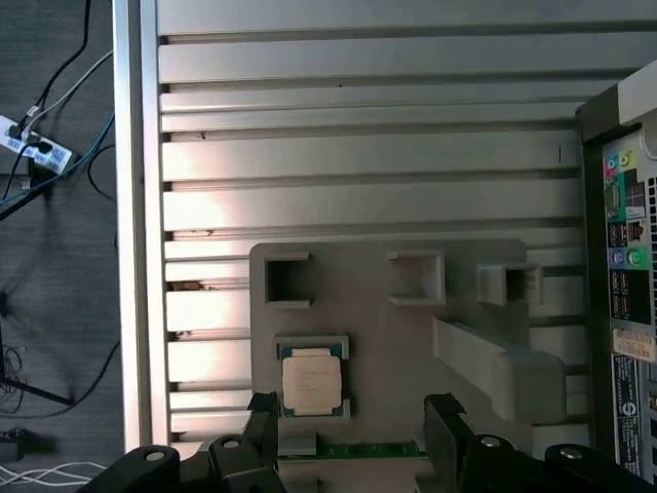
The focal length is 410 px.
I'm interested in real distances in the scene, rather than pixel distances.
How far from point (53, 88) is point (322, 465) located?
1316mm

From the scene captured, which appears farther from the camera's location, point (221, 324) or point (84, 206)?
point (84, 206)

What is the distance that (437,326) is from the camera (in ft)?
1.018

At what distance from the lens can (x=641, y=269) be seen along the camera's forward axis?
0.903 ft

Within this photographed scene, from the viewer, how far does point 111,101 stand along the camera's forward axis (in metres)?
1.157

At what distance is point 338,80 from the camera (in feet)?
1.070

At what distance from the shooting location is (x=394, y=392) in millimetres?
315

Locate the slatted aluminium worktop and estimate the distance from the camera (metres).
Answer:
(359, 144), 0.325 metres

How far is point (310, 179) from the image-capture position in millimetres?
325

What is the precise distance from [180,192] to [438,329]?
0.228 meters

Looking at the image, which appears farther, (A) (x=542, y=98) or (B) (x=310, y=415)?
(A) (x=542, y=98)

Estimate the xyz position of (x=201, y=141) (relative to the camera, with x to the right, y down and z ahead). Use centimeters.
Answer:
(-10.1, -8.8, 32.4)

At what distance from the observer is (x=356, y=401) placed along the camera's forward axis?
314mm

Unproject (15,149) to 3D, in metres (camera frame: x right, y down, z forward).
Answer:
(-0.861, -0.281, 1.105)

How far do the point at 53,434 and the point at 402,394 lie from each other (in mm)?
1243

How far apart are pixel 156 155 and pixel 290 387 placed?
20.9 cm

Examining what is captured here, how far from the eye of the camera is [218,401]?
320 mm

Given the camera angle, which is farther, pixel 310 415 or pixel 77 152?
pixel 77 152
